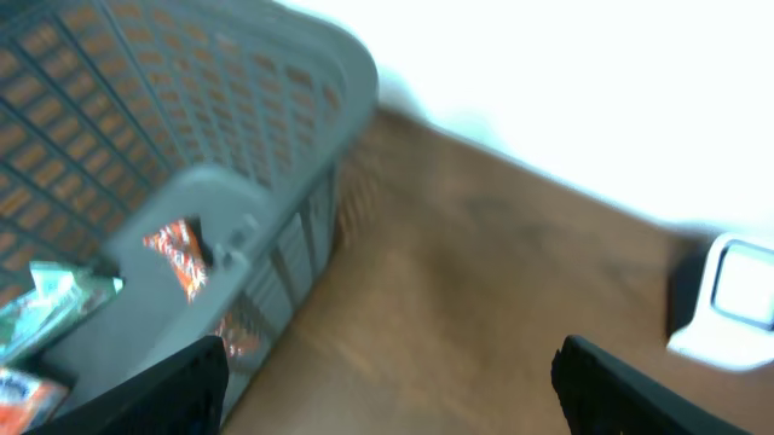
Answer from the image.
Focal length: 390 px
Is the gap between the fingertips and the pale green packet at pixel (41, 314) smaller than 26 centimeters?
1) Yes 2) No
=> 2
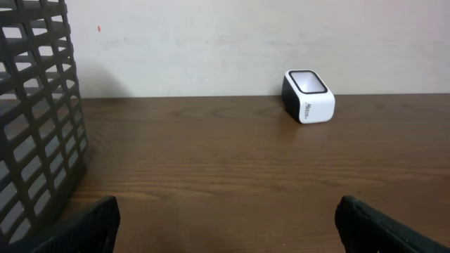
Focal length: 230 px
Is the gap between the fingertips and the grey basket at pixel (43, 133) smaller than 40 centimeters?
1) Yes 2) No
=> 1
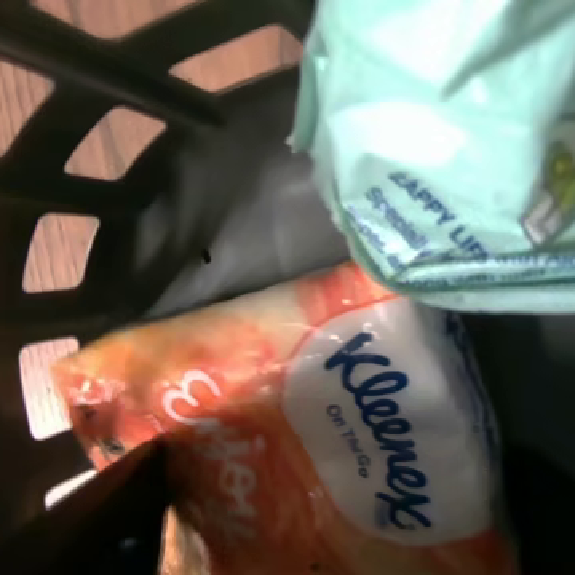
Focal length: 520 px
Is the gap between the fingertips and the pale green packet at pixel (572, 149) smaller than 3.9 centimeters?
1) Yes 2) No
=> 2
